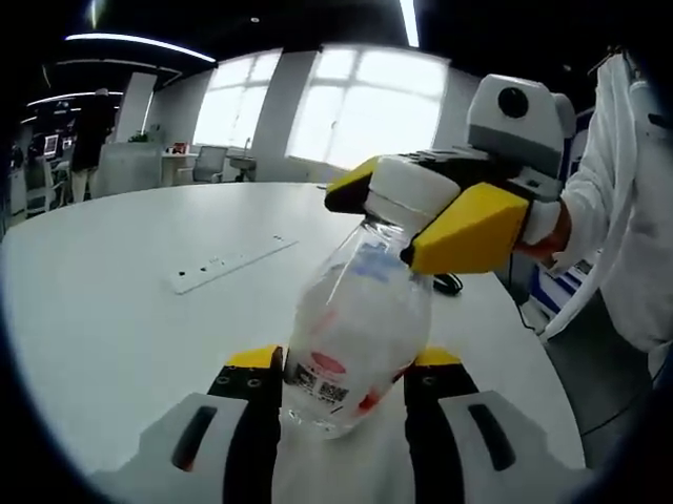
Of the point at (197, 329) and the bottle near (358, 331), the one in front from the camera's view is the bottle near (358, 331).
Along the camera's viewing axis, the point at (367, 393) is 77 millimetres out.
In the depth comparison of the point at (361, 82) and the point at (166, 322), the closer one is the point at (166, 322).
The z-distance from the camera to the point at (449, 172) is 110 millimetres.
